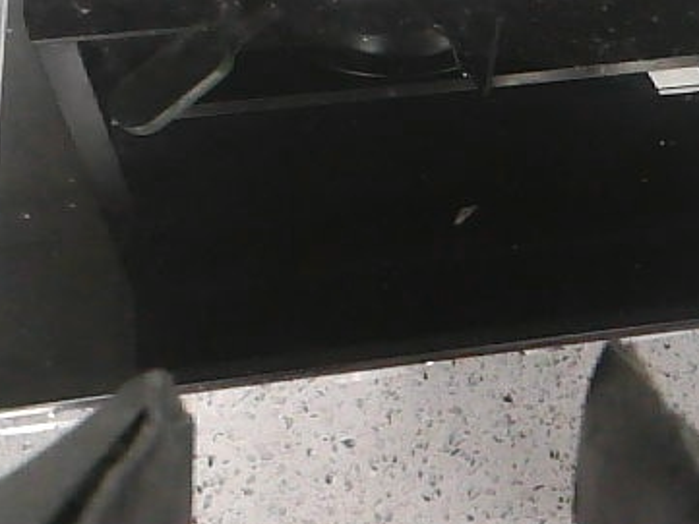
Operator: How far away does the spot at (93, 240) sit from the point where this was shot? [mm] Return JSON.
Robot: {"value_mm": 297}
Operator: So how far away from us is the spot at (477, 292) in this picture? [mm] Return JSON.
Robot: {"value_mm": 287}
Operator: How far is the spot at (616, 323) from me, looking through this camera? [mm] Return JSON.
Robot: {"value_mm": 282}
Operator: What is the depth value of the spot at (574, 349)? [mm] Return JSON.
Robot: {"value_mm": 280}
